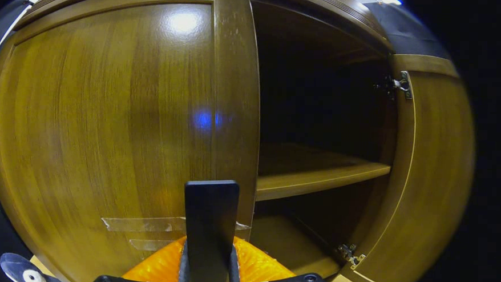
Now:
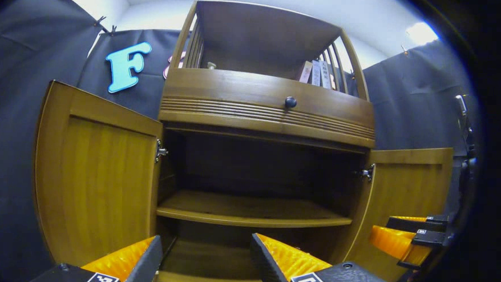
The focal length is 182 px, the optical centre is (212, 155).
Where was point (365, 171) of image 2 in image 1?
[395, 82]
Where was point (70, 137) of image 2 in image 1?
moved
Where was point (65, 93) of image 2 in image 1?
moved
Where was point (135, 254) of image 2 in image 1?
on the gripper
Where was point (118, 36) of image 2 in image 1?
out of view
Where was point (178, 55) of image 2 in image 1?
out of view
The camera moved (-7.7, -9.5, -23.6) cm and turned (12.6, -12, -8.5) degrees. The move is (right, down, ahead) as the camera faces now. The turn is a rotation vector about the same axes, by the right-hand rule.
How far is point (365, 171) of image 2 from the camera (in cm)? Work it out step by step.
Same point in image 1: (395, 82)
Lens distortion: too large to triangulate
Depth by eye ≈ 33.3 cm
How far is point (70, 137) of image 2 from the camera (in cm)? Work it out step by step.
Same point in image 1: it moved, so can't triangulate
Depth by eye ≈ 14.8 cm
